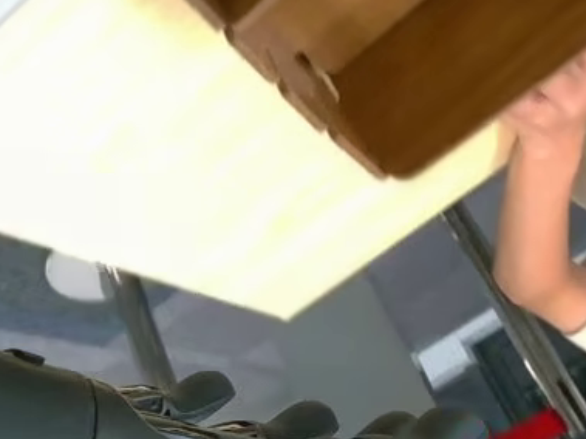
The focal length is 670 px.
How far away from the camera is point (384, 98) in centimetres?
27.0

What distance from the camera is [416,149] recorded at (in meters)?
0.254

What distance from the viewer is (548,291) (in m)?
0.665

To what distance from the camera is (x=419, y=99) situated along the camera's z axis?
25.9 centimetres

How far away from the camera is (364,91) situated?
0.908 feet

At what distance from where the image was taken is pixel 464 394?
3.565 meters

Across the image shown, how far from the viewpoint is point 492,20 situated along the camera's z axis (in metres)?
0.247

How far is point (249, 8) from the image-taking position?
0.210 metres
